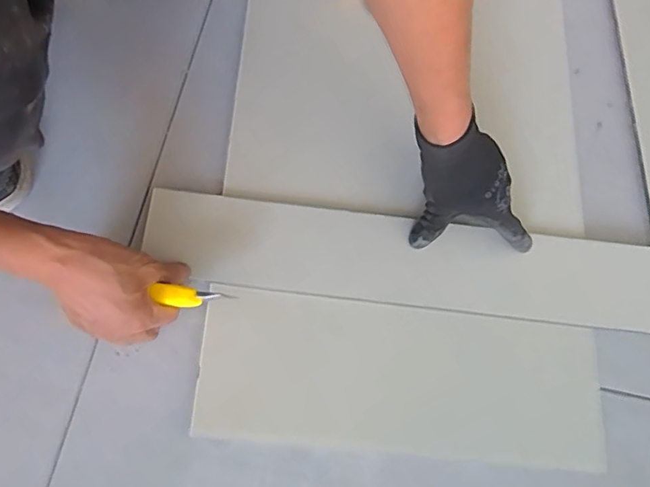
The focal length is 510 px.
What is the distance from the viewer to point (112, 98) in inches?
21.78

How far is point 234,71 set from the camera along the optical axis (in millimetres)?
563

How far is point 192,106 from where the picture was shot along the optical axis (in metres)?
0.558

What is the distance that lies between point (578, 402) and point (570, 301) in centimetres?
9.5

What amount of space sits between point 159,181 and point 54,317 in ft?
0.541

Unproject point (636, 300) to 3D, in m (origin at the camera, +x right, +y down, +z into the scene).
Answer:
(0.304, 0.056, 0.526)

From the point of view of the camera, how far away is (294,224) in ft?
1.712

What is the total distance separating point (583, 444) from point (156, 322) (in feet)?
1.310

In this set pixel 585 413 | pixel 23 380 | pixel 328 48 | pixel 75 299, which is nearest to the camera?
pixel 75 299

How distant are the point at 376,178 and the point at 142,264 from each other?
10.12 inches

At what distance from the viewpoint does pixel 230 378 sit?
1.556ft

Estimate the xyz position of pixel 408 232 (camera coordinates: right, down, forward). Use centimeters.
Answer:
(8.3, -1.1, 52.4)

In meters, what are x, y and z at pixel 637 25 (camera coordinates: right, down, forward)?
(0.374, -0.263, 0.644)

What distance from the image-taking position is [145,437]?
453 millimetres

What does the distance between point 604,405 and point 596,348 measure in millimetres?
53

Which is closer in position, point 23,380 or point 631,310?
point 23,380

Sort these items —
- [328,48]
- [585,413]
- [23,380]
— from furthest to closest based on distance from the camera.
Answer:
[328,48]
[585,413]
[23,380]

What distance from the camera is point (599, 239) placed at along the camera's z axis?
1.796ft

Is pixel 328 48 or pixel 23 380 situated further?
pixel 328 48

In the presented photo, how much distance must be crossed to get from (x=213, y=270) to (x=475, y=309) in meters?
0.259

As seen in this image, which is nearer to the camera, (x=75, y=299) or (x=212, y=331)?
(x=75, y=299)

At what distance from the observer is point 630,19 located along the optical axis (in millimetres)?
648

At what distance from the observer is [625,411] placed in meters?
0.497
